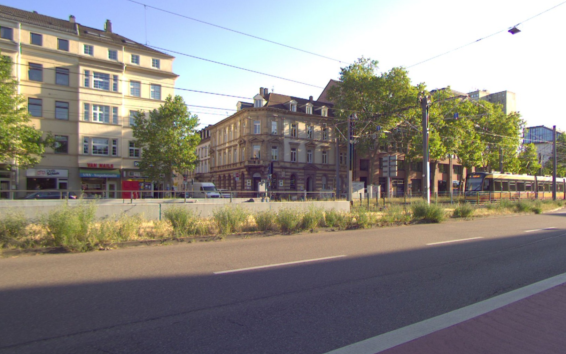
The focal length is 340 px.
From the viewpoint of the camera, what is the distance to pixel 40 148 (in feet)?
92.6

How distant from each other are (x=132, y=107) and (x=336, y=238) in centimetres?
3641

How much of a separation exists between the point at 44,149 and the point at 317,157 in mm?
37475

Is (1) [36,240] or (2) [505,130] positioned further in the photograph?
(2) [505,130]

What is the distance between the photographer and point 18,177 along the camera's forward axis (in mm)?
33184

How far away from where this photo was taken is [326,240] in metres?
8.98

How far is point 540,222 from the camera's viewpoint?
15.0 m

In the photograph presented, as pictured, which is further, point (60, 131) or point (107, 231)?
point (60, 131)

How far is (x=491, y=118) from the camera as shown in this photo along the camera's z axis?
202 feet

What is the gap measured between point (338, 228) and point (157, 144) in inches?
1038

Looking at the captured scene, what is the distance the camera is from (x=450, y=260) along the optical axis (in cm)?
697

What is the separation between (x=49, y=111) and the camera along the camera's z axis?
114 ft

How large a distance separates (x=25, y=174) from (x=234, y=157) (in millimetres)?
28885

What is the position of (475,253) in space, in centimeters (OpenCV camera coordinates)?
(436, 166, 781)

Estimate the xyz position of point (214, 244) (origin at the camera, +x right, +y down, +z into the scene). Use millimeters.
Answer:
(-1681, 1573, 8299)

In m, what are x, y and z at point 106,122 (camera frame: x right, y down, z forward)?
(-19.16, -5.71, 37.03)

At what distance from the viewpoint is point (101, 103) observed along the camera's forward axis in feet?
121

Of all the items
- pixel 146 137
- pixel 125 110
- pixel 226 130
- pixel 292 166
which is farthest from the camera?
pixel 226 130

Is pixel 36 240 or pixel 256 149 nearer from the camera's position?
pixel 36 240

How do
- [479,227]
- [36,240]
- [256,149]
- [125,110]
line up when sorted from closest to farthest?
[36,240] → [479,227] → [125,110] → [256,149]

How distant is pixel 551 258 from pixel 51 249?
10.5 meters

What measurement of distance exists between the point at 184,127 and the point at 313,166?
85.2 ft

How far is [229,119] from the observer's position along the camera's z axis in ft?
191
